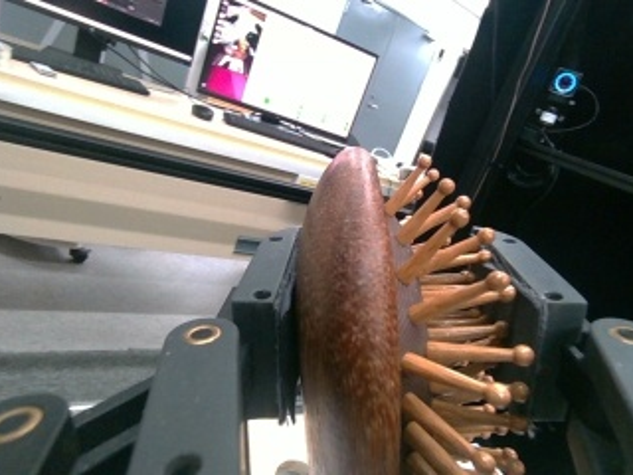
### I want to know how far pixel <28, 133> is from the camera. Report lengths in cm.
About 82.2 cm.

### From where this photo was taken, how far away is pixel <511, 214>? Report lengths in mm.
About 1366 mm.

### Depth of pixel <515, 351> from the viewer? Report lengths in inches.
About 3.2 in.

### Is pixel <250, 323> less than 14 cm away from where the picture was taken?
Yes.

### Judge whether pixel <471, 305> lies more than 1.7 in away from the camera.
Yes.

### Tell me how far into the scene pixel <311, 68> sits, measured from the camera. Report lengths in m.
About 1.596 m.

